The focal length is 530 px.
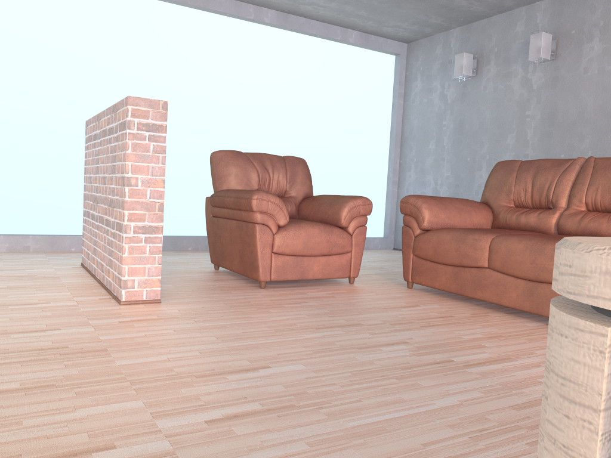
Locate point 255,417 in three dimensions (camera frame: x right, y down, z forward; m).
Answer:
(-0.14, 0.52, 1.45)

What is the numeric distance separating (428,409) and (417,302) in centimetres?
166

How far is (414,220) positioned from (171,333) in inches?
77.7

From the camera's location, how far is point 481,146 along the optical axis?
532 cm

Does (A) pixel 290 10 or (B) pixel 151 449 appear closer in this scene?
(B) pixel 151 449

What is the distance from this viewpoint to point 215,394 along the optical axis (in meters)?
1.60

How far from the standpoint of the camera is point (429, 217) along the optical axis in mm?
3532

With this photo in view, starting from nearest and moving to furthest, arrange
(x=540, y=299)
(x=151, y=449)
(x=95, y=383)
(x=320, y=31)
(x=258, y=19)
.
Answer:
(x=151, y=449), (x=95, y=383), (x=540, y=299), (x=258, y=19), (x=320, y=31)

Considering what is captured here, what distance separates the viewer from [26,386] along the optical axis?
5.19 ft

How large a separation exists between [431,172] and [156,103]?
3893mm

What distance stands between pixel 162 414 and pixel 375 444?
1.89 feet

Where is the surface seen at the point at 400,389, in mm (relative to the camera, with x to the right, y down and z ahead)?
(310, 524, 1726)

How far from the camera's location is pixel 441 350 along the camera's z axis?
7.24 feet

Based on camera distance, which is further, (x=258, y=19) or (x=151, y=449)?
(x=258, y=19)

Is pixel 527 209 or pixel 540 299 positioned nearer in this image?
pixel 540 299

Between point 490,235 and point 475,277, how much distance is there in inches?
10.5

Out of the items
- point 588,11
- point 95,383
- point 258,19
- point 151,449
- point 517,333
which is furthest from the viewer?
point 258,19

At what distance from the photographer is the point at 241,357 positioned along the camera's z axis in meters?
1.97

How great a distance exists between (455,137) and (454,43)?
1.02 meters

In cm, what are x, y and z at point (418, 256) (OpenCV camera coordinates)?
(76, 18, 357)

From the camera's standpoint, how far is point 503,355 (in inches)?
86.2

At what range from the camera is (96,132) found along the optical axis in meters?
3.43

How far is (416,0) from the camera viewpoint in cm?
492
